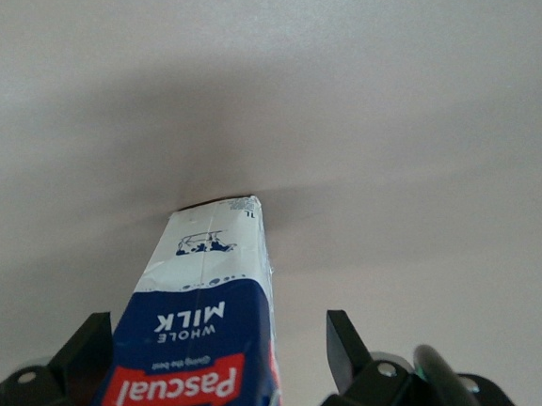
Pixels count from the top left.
Input: What's the distance from the claw tips to the milk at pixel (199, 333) in centimeters? A rough figure will do. Reply in plain English.
Output: About 3 centimeters.
